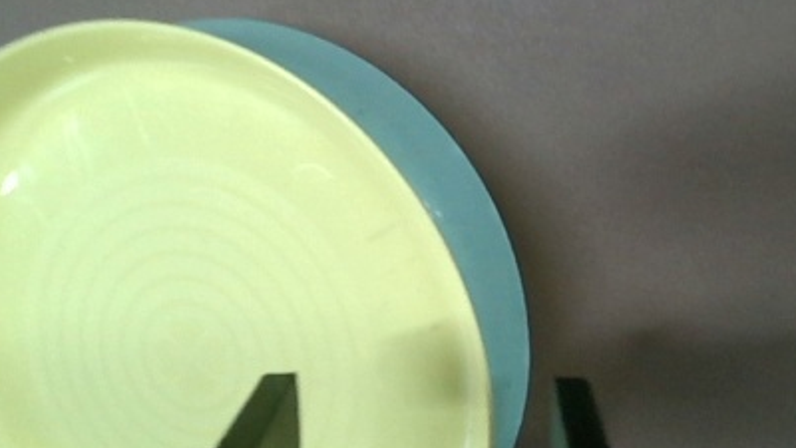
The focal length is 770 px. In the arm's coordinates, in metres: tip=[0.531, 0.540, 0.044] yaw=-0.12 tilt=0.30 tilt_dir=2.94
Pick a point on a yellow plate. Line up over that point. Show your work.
Yellow plate: at (138, 275)
Going straight down, the gripper lands at: (465, 374)
Gap right in the image ≈ -0.104 m
Gap up in the image ≈ 0.015 m
Image right, in the arm's axes = (cos(yaw), sin(yaw)) = (cos(-0.12), sin(-0.12)) = (0.993, -0.120)
Image up, in the arm's axes = (-sin(yaw), cos(yaw)) = (0.120, 0.993)
Move = gap right × image right + gap up × image up = -0.104 × (0.993, -0.120) + 0.015 × (0.120, 0.993) = (-0.101, 0.027) m
New position = tip + move = (0.531, 0.540) + (-0.101, 0.027) = (0.430, 0.567) m
Length of the move = √((-0.101)² + 0.027²) = 0.105 m
Lined up before the move (within 0.02 m)? 0.105 ≥ 0.02, so no
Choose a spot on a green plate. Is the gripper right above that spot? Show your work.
Green plate: at (466, 216)
Going straight down, the gripper lands at: (465, 374)
Gap right in the image ≈ -0.004 m
Gap up in the image ≈ 0.036 m
Image right, in the arm's axes = (cos(yaw), sin(yaw)) = (cos(-0.12), sin(-0.12)) = (0.993, -0.120)
Image up, in the arm's axes = (-sin(yaw), cos(yaw)) = (0.120, 0.993)
Move = gap right × image right + gap up × image up = -0.004 × (0.993, -0.120) + 0.036 × (0.120, 0.993) = (0.000, 0.036) m
New position = tip + move = (0.531, 0.540) + (0.000, 0.036) = (0.531, 0.576) m
Length of the move = √(0.000² + 0.036²) = 0.036 m
Lined up (within 0.02 m)? 0.036 ≥ 0.02, so no
